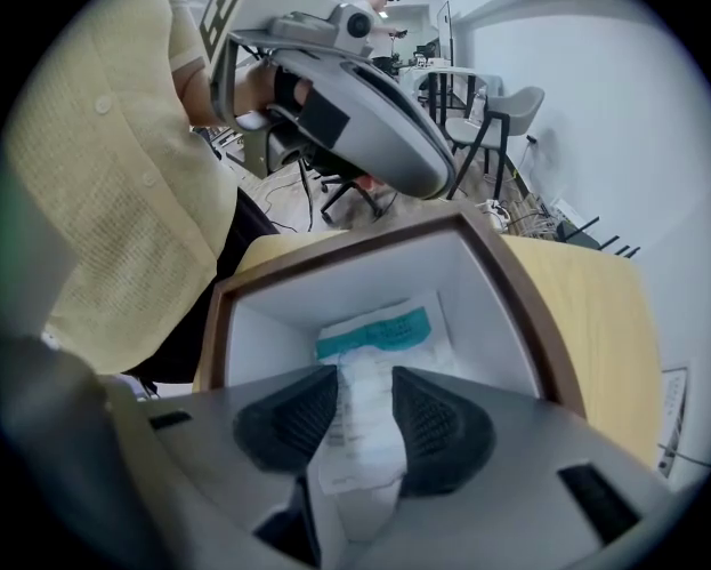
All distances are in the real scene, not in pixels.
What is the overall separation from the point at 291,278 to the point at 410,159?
7.8 centimetres

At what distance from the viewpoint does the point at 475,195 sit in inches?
40.52

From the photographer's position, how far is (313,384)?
8.0 cm

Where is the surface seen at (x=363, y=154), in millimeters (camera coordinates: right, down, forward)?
(3, -62, 69)

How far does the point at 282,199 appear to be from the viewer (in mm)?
1519

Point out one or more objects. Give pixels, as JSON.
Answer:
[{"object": "packet", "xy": [374, 330]}]

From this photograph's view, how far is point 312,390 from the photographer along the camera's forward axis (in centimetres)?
7.9

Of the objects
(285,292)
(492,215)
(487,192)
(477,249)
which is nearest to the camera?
(477,249)

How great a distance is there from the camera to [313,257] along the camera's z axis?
2.97 inches

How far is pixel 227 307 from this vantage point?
0.263 feet

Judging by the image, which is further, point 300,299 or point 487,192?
point 487,192

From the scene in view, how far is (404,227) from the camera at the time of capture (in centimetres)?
7.0

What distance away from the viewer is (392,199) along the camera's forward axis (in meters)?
1.197

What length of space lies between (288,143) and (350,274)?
0.355 ft

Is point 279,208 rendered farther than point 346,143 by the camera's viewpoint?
Yes

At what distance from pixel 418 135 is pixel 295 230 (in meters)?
1.382

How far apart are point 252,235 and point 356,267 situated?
274mm

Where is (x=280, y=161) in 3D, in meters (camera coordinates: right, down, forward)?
(-0.059, -0.094, 0.108)
